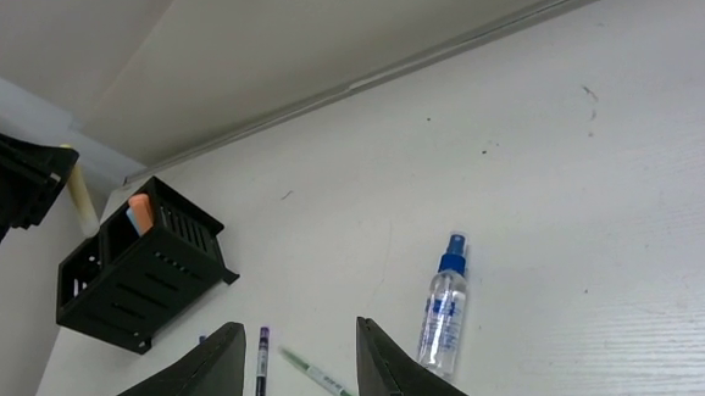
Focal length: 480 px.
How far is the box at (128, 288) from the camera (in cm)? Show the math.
Actual size ≈ 21.9 cm
Opposite edges: (81, 332), (208, 214)
Apparent size = √((208 − 81)² + (332 − 214)²) = 173 px
Distance = focal length × actual size / apparent size = 480 × 21.9 / 173 = 60.8 cm
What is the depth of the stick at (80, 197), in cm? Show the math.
Actual size ≈ 7.6 cm
Opposite edges: (71, 170), (93, 234)
Apparent size = √((93 − 71)² + (234 − 170)²) = 68 px
Distance = focal length × actual size / apparent size = 480 × 7.6 / 68 = 53.6 cm
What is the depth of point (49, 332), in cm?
88.2
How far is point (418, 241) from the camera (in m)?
0.491
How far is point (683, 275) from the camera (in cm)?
34.7
